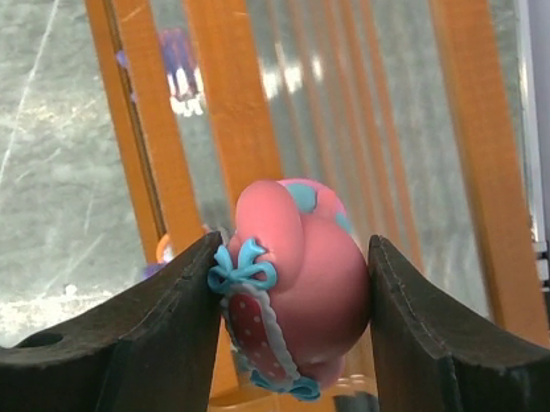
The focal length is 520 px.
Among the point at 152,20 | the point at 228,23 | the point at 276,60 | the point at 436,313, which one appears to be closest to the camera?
the point at 436,313

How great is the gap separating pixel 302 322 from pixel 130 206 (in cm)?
36.1

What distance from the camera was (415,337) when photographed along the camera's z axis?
0.076 m

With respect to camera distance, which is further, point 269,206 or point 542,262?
point 542,262

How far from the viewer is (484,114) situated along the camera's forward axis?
17.6 cm

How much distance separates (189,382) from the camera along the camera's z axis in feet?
0.361

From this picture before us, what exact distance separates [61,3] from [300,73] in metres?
0.209

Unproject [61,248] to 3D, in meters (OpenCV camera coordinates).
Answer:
(-0.181, 0.036, 0.456)

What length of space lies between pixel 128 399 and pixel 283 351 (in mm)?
52

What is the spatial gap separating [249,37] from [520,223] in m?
0.116

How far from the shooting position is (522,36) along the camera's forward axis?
47.4 cm

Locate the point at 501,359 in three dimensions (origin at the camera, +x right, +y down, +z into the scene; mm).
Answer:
(29, 19, 64)

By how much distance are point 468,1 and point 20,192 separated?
39.8 cm

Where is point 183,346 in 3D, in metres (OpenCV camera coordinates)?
(-0.018, 0.027, 0.104)

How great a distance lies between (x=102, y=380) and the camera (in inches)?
2.65

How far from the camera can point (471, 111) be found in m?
0.175

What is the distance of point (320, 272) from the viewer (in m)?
0.125

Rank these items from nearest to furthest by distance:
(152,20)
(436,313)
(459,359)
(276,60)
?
(459,359), (436,313), (152,20), (276,60)

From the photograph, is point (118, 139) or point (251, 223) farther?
point (118, 139)

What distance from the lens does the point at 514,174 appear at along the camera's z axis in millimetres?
180

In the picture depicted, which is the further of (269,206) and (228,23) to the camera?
(228,23)

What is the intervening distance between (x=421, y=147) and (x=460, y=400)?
1.455ft

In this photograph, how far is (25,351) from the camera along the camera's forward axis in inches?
2.79
